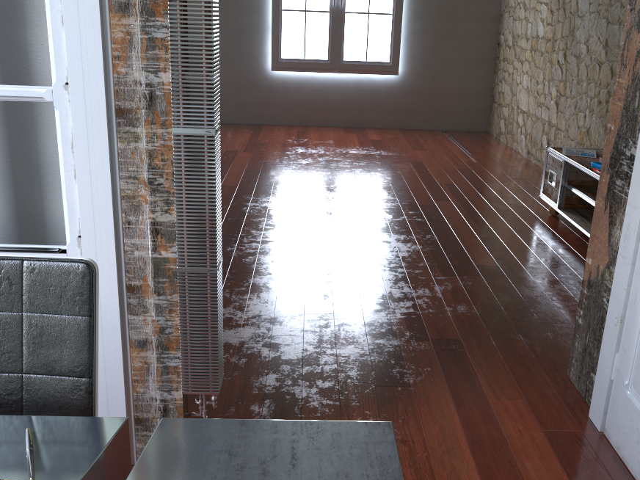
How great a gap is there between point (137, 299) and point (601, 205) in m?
1.68

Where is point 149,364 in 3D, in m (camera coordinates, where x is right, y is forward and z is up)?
(-0.51, 1.98, -0.37)

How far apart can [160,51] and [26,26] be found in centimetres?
61

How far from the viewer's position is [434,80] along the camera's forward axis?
812 centimetres

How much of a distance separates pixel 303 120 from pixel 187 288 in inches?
261

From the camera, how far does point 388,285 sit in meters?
3.53

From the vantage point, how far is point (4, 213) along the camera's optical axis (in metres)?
2.19

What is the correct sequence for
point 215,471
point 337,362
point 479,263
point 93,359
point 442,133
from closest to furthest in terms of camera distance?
point 215,471 < point 93,359 < point 337,362 < point 479,263 < point 442,133

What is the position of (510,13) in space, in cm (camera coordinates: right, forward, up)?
(222, 746, 264)

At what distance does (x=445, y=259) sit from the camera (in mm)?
3926

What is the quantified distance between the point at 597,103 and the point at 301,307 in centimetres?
333

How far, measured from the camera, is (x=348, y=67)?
7.94 m

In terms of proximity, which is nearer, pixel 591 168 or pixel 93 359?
pixel 93 359

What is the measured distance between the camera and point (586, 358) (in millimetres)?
2519

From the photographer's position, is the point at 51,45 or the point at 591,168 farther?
the point at 591,168

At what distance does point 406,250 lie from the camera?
13.3 ft

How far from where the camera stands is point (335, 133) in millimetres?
7860

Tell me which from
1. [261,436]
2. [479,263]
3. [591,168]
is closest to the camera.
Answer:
[261,436]

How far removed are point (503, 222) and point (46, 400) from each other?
386cm

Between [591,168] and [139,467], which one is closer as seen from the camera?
[139,467]

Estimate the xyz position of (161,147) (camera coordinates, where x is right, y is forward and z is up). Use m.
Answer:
(-0.43, 1.76, 0.25)

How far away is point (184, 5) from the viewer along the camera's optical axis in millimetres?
1677

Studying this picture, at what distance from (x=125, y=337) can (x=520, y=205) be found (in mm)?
3844
